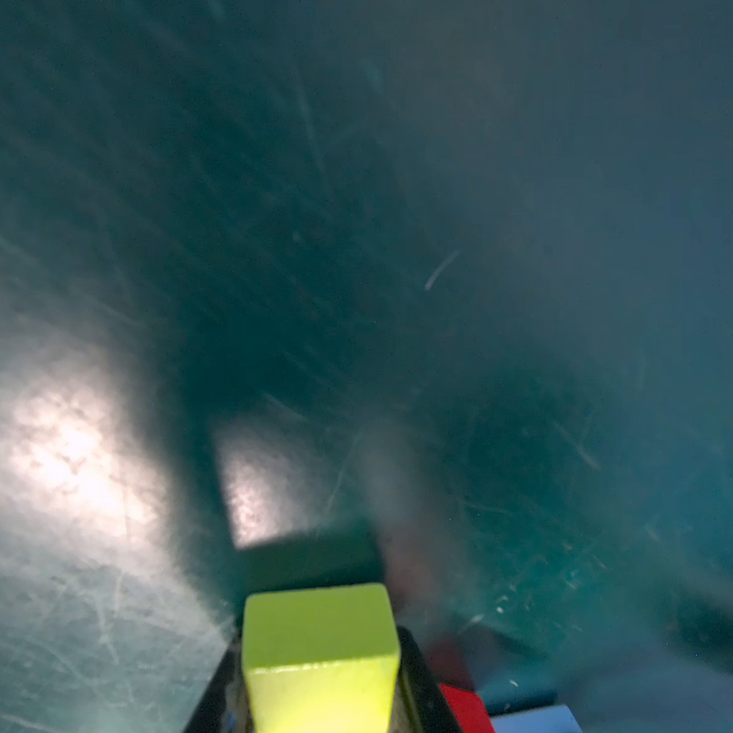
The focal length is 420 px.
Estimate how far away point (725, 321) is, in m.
0.07
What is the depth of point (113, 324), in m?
0.06
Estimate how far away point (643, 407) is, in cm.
8.1
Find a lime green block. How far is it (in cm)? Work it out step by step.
Position in the image: (320, 638)
Endpoints: (242, 663), (398, 663)
Apparent size = 398 − 242 = 156 px
Real size ≈ 3.0 cm
Distance from the camera = focal length × real size / apparent size = 420 × 3.0 / 156 = 8.1 cm
